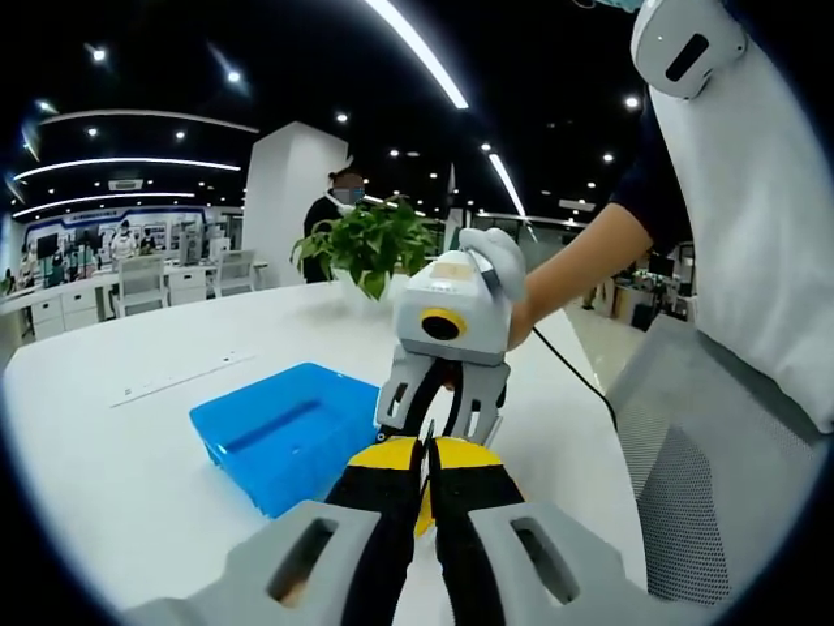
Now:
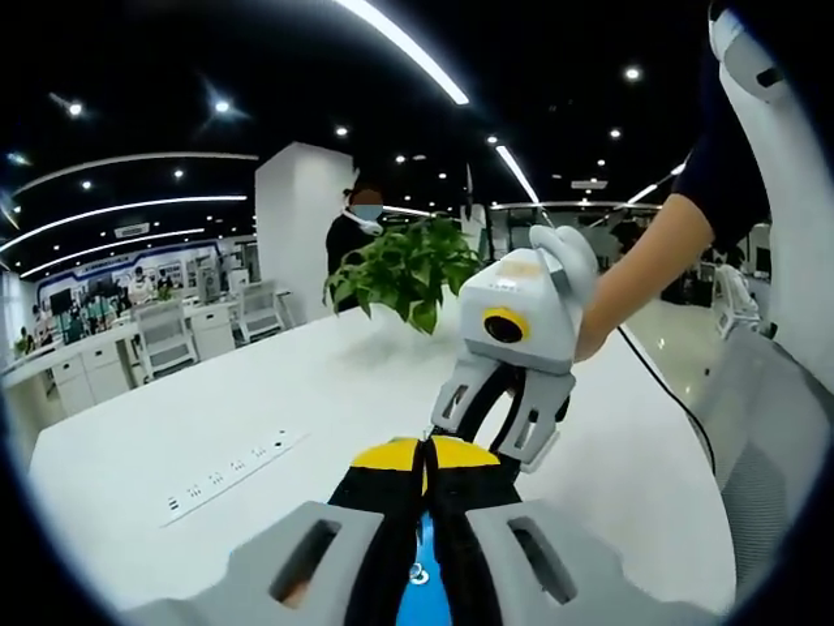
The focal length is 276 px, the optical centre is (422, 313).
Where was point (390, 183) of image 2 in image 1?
[378, 174]
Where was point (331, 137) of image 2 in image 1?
[331, 122]
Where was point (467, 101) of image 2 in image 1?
[466, 105]
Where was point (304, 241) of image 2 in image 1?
[286, 218]
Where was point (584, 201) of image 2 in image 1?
[570, 221]
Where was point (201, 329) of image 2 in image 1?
[177, 288]
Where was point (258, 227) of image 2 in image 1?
[246, 200]
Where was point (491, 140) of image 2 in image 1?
[485, 147]
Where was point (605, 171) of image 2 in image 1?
[594, 194]
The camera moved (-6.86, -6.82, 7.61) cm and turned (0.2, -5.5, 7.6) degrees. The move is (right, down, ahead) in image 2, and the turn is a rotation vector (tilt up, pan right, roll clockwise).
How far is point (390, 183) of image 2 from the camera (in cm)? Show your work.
In image 1: (378, 174)
Lens distortion: too large to triangulate
Estimated depth ≈ 471.5 cm
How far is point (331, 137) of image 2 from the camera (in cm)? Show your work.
In image 1: (331, 122)
Lens distortion: too large to triangulate
Estimated depth ≈ 300.1 cm
